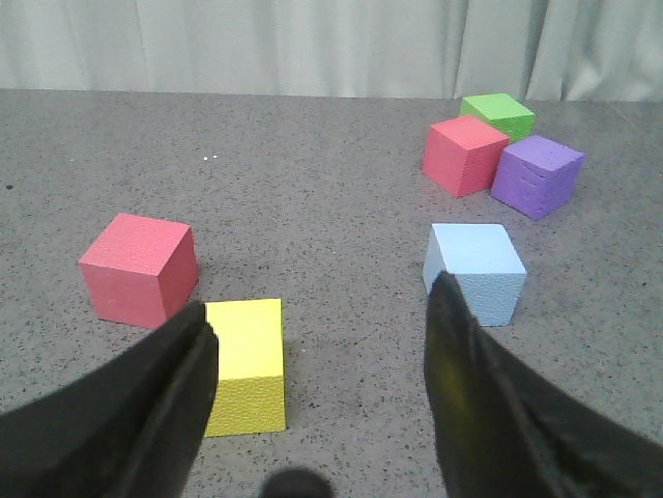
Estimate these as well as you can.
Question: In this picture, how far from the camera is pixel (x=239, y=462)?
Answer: 318 mm

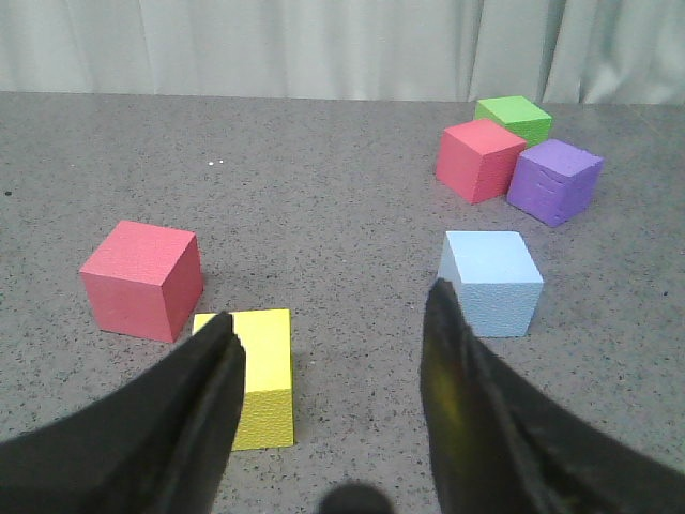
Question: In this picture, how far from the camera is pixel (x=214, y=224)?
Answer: 512 mm

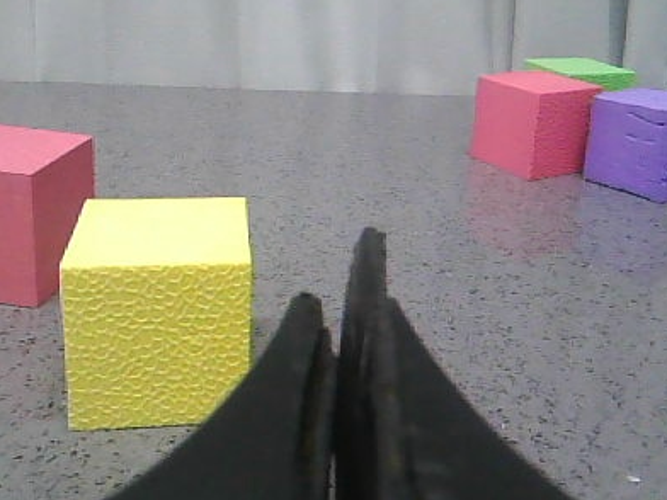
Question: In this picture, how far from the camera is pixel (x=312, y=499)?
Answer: 75 mm

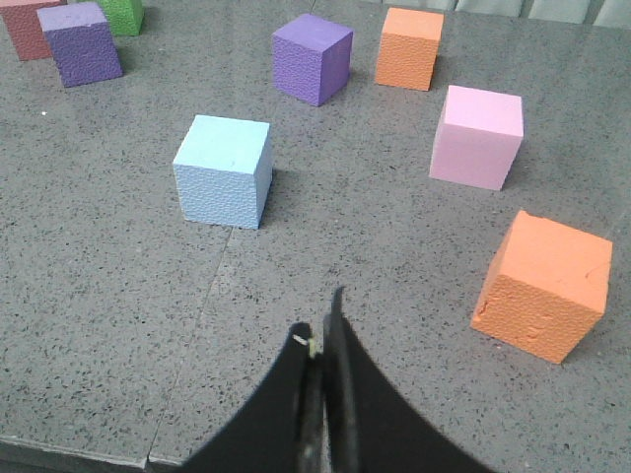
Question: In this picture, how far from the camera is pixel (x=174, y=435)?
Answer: 275 mm

